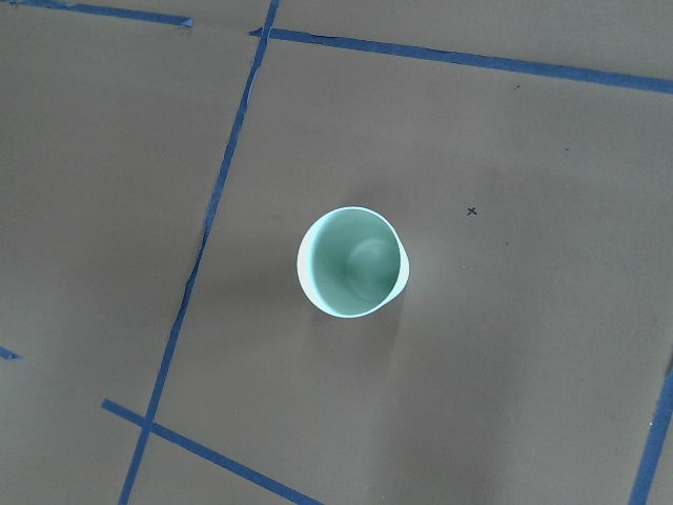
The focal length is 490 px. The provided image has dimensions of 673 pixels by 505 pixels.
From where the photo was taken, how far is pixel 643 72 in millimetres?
363

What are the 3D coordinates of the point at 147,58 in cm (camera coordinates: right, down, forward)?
(-20.1, -20.4, 51.4)

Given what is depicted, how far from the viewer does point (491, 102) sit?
15.60 inches

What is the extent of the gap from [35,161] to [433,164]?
0.45m

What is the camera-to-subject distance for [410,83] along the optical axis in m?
0.42

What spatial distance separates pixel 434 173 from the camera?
0.41 m

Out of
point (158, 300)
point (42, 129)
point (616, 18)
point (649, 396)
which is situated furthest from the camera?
point (42, 129)

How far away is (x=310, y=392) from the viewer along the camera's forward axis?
16.50 inches

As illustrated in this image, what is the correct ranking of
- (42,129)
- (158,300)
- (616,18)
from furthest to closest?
(42,129) → (158,300) → (616,18)

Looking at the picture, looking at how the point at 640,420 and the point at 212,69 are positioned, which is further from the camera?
the point at 212,69

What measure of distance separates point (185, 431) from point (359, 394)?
17.4cm

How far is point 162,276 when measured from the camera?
48.0 cm

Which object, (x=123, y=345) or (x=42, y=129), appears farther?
(x=42, y=129)

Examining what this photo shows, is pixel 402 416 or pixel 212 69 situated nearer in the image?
pixel 402 416

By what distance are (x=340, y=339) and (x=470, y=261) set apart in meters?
0.13

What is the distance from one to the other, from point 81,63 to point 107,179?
144 mm

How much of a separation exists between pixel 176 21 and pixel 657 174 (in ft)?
1.53

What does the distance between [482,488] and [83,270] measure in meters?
0.43

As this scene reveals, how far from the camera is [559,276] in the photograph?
36.7cm

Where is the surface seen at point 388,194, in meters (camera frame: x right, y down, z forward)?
(0.043, -0.048, 0.415)

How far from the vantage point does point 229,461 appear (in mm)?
437

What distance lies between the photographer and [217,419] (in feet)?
1.46

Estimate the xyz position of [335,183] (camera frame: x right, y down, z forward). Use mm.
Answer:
(-2, -60, 432)
